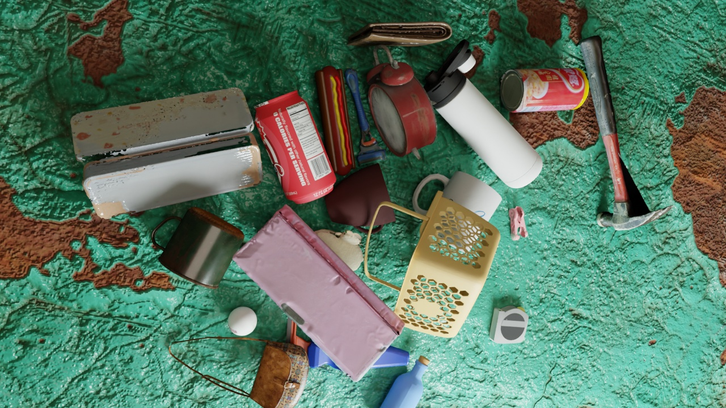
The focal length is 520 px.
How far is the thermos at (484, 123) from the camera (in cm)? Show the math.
Edge pixels: (443, 62), (521, 187)
Actual span parallel to the image plane: about 22.5 cm
Span in pixels = sqrt((521 - 443)^2 + (187 - 62)^2) = 147 px
Distance from the camera = focal length * actual span / span in pixels = 520 * 22.5 / 147 = 79.6 cm
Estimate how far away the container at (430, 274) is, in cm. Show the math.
Edge pixels: (449, 199), (404, 326)
Actual span parallel to the image plane: about 18.7 cm
Span in pixels = sqrt((449 - 404)^2 + (326 - 199)^2) = 135 px
Distance from the camera = focal length * actual span / span in pixels = 520 * 18.7 / 135 = 72.0 cm
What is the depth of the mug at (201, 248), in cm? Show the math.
Edge pixels: (218, 216), (182, 277)
Actual span parallel to the image plane: about 9.3 cm
Span in pixels = sqrt((218 - 182)^2 + (277 - 216)^2) = 71 px
Distance from the camera = focal length * actual span / span in pixels = 520 * 9.3 / 71 = 68.1 cm
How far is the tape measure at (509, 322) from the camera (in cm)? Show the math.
Edge pixels: (491, 324), (527, 324)
Actual span parallel to the image plane: about 6.3 cm
Span in pixels = 527 - 491 = 36 px
Distance from the camera = focal length * actual span / span in pixels = 520 * 6.3 / 36 = 91.0 cm
